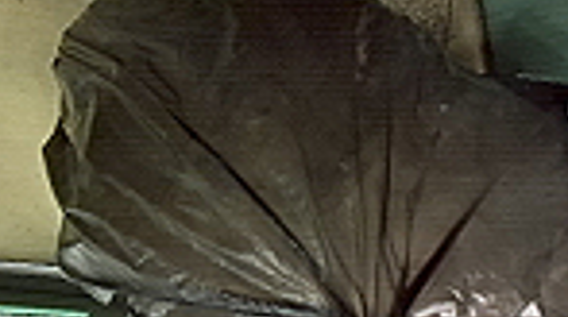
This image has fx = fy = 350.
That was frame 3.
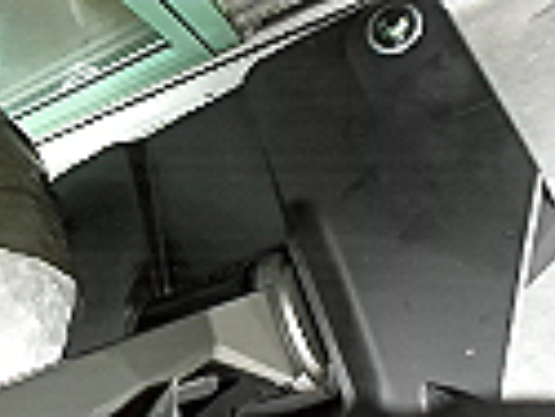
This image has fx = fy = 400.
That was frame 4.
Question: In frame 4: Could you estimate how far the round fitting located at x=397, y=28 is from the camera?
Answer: 0.422 meters

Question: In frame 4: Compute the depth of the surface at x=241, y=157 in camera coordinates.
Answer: 0.479 meters

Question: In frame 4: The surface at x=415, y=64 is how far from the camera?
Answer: 0.416 meters

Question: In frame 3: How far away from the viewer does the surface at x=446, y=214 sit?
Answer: 0.140 meters

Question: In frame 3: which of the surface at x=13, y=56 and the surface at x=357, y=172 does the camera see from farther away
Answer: The surface at x=13, y=56

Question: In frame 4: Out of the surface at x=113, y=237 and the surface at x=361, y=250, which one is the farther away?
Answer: The surface at x=113, y=237

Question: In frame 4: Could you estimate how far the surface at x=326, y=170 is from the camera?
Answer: 0.433 meters

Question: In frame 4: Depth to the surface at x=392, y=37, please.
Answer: 0.424 meters

